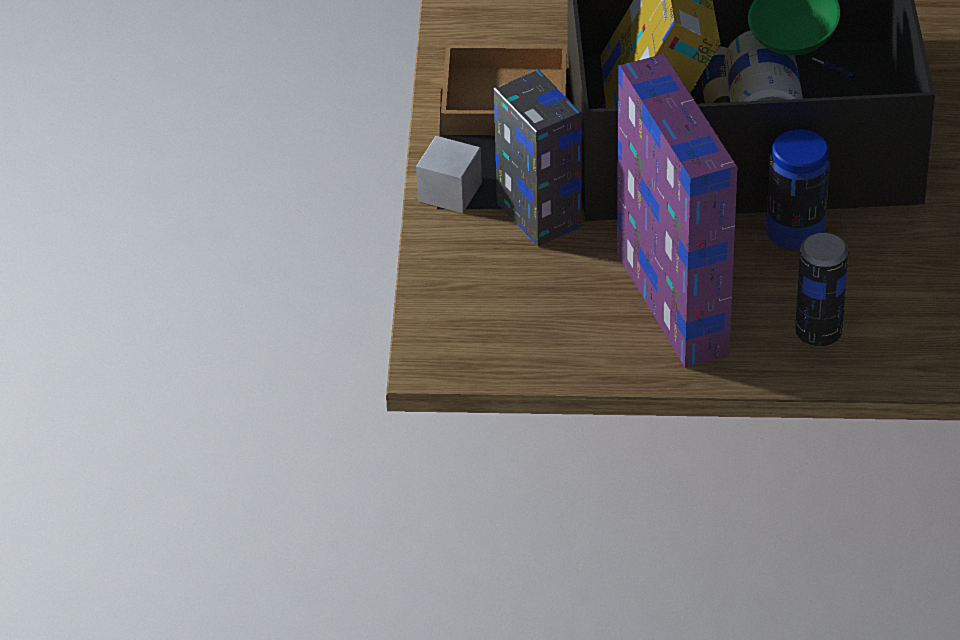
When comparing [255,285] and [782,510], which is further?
[255,285]

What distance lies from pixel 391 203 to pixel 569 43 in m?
0.966

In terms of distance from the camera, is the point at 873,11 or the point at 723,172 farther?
the point at 873,11

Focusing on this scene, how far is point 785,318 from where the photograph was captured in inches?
149.67

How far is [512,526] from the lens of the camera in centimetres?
453.5

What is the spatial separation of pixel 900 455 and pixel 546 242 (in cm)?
91.6

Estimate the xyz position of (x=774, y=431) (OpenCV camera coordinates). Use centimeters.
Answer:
(40.9, 15.5, 464.9)

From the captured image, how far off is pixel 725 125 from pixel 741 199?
0.390ft

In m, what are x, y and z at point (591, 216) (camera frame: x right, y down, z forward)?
(0.131, -0.121, 3.919)

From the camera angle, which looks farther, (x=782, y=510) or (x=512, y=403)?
(x=782, y=510)

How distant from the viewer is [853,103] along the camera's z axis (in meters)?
3.814

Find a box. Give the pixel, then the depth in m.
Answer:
[538,157], 3.796 m

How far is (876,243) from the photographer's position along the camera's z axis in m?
3.886

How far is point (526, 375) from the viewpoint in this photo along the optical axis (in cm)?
374.7

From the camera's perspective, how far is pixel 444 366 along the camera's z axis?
12.336ft

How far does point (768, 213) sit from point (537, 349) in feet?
1.063

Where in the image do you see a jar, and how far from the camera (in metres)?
[797, 188], 3.804 metres

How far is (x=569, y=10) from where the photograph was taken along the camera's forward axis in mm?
4036

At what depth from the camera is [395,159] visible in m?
5.067
